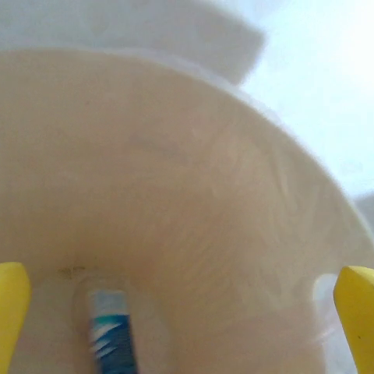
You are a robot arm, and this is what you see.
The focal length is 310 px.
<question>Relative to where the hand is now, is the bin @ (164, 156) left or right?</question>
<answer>Left.</answer>
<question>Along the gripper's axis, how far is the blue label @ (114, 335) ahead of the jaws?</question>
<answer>Around 14.6 centimetres.</answer>
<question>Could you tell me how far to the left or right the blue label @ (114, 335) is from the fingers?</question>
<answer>Left by 7.7 centimetres.</answer>
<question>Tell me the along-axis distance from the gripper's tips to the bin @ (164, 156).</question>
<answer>Around 14.9 centimetres.</answer>
